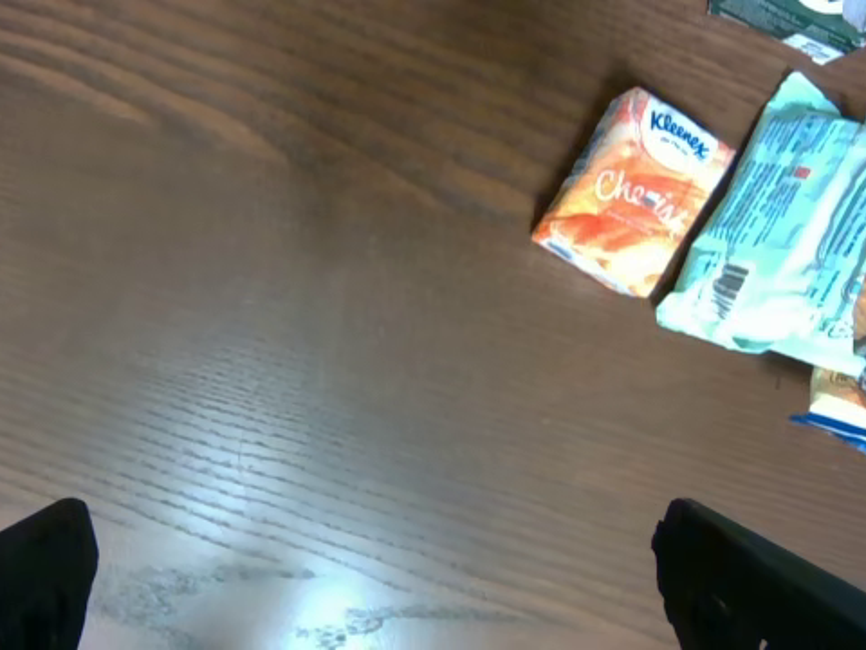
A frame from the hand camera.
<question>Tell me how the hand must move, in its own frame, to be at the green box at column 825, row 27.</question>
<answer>right 19.5 cm, up 7.8 cm, forward 20.9 cm</answer>
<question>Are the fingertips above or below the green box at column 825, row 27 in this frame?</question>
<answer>below</answer>
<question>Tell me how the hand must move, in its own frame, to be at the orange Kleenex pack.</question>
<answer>right 11.7 cm, up 2.7 cm, forward 17.4 cm</answer>
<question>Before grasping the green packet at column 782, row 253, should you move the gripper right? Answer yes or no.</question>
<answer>yes</answer>
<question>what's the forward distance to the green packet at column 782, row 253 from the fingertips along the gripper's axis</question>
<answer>about 16.1 cm</answer>
